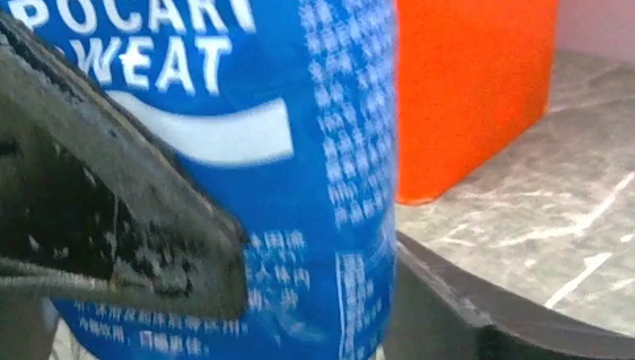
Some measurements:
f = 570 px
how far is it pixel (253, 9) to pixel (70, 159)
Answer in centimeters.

It comes to 2.9 cm.

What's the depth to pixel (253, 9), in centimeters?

Around 6.2 cm.

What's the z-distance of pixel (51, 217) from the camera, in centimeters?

Approximately 7.2 cm.

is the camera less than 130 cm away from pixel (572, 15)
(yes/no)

Yes.

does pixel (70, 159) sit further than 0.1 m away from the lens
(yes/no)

No.

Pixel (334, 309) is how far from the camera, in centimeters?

That's 7.8 cm.

